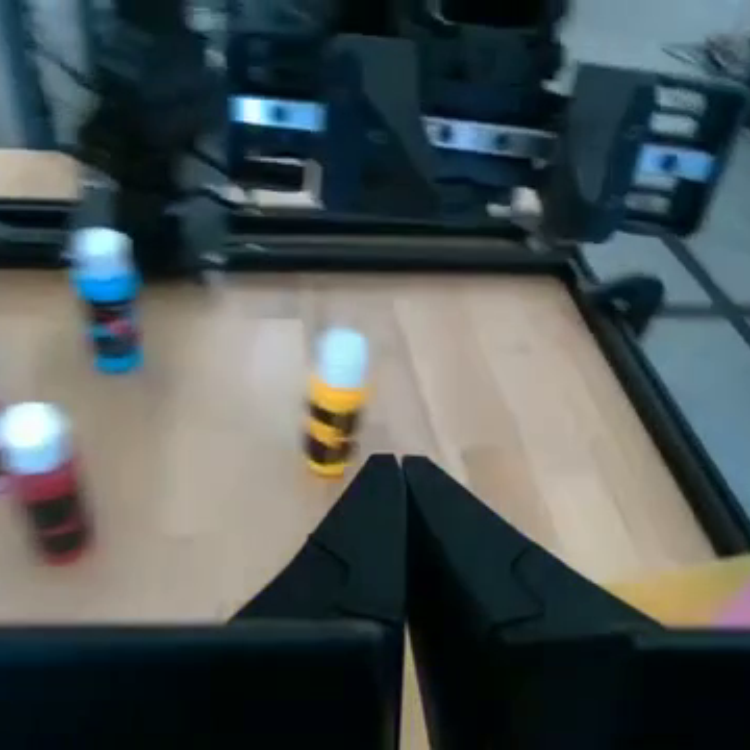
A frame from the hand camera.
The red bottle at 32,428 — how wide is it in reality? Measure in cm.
approximately 2.9 cm
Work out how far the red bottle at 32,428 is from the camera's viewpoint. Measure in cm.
approximately 30.6 cm
